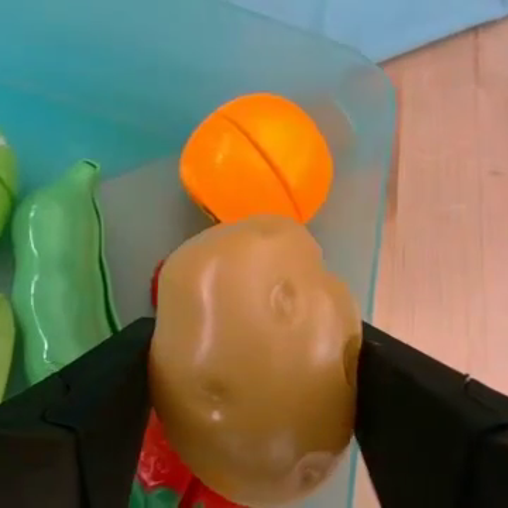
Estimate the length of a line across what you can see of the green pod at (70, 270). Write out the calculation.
True size ≈ 2.8 cm
Edge pixels: (14, 277), (106, 266)
Apparent size = sqrt((106 - 14)^2 + (277 - 266)^2) = 93 px
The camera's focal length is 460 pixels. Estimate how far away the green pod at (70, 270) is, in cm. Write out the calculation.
Depth = focal length * true size / apparent size = 460 * 2.8 / 93 = 13.8 cm
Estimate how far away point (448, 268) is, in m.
0.208
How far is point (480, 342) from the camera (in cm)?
19.8
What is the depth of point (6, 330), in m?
0.128
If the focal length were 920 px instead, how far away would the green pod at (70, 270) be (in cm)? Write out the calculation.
Depth = focal length * true size / apparent size = 920 * 2.8 / 93 = 27.7 cm
